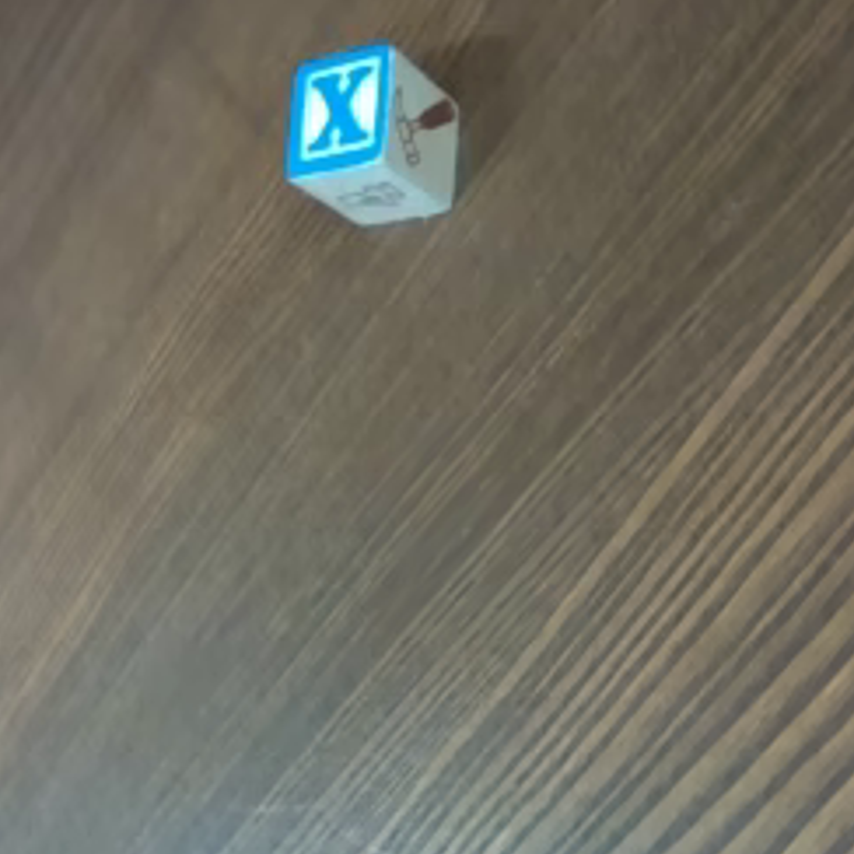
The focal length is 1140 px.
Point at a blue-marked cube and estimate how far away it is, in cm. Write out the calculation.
Position in the image: (369, 113)
Edges: (374, 47), (374, 222)
Apparent span = 222 - 47 = 175 px
True span: about 4.1 cm
Distance from the camera = focal length * true span / apparent span = 1140 * 4.1 / 175 = 26.7 cm
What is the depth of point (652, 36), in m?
0.266
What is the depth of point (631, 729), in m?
0.251
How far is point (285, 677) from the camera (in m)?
0.298
